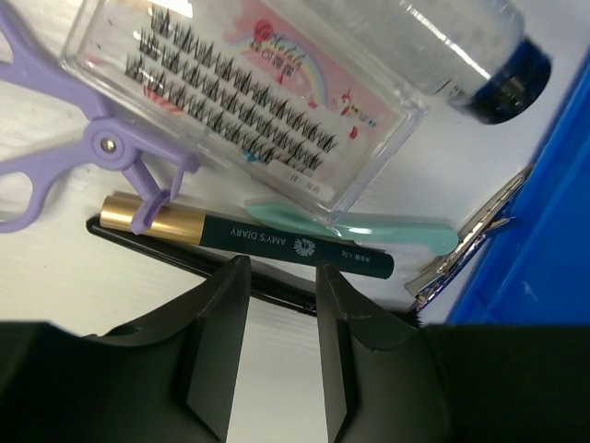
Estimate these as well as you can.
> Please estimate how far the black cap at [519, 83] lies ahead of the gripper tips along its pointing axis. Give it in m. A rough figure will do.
0.03 metres in the pointing direction.
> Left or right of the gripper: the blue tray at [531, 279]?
The answer is right.
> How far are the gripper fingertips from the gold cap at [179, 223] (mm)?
I'd put it at 45 millimetres.
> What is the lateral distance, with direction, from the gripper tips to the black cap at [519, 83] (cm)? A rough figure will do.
It comes to 8 centimetres to the right.
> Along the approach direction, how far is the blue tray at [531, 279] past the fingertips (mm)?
Roughly 5 millimetres.
